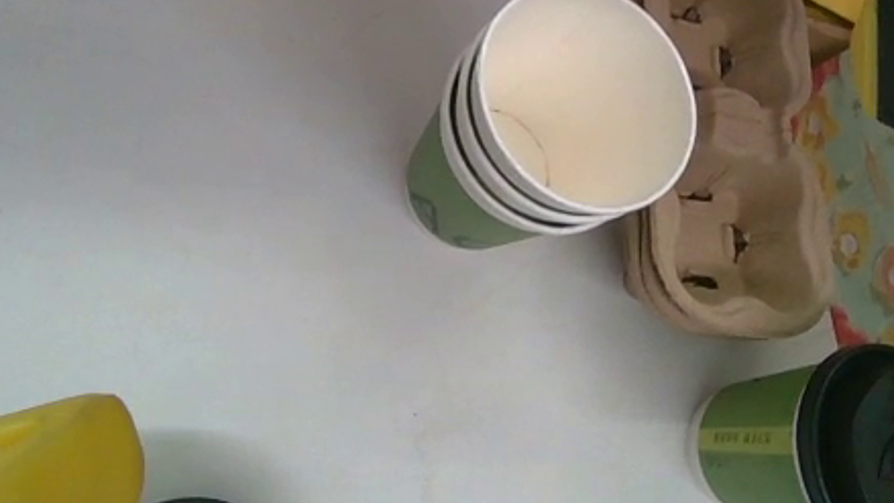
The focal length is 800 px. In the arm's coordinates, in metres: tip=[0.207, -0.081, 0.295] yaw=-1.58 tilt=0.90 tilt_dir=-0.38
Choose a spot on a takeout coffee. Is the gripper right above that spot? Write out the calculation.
Takeout coffee: at (829, 455)
Spot straight below the gripper: (260, 443)
Gap right in the picture ~ 0.205 m
Gap up in the picture ~ -0.006 m
Picture right, in the arm's axes = (cos(yaw), sin(yaw)) = (cos(-1.58), sin(-1.58)) = (-0.009, -1.000)
Picture up, in the arm's axes = (-sin(yaw), cos(yaw)) = (1.000, -0.009)
Move = gap right * picture right + gap up * picture up = 0.205 * (-0.009, -1.000) + (-0.006) * (1.000, -0.009) = (-0.008, -0.205) m
New position = tip + move = (0.207, -0.081) + (-0.008, -0.205) = (0.199, -0.286) m
Length of the move = sqrt((-0.008)**2 + (-0.205)**2) = 0.205 m
Lined up (within 0.02 m)? 0.205 >= 0.02, so no
